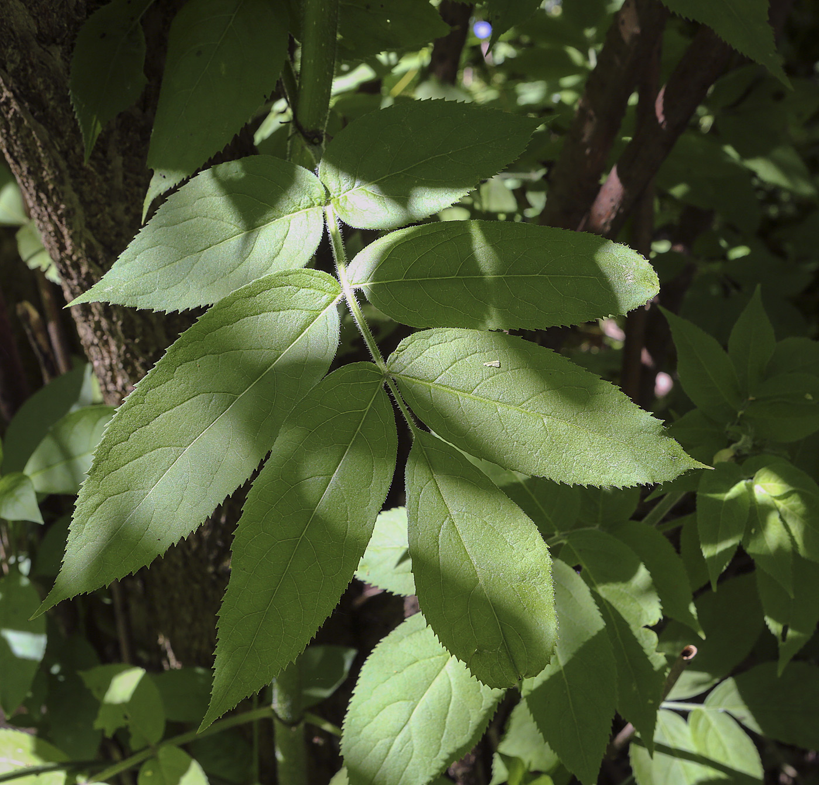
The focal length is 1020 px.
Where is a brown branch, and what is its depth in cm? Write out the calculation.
Position in the image: (657, 133)
Edge pixels: (595, 233), (718, 38)
Span in pixels = sqrt((718 - 595)**2 + (233 - 38)**2) = 231 px
True span ~ 9.9 cm
Depth = focal length * true span / span in pixels = 1020 * 9.9 / 231 = 43.7 cm
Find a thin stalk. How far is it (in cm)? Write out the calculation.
Position in the image: (357, 311)
Edge pixels: (324, 208), (413, 432)
Span in pixels = sqrt((413 - 324)**2 + (432 - 208)**2) = 241 px
True span ~ 7.2 cm
Depth = focal length * true span / span in pixels = 1020 * 7.2 / 241 = 30.5 cm
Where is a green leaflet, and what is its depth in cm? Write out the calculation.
Position in the image: (303, 530)
Edge pixels: (205, 726), (372, 365)
Span in pixels = sqrt((372 - 205)**2 + (726 - 365)**2) = 398 px
True span ~ 10.5 cm
Depth = focal length * true span / span in pixels = 1020 * 10.5 / 398 = 26.9 cm
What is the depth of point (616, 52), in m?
0.438
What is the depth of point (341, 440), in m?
0.279
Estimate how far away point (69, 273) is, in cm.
40.0
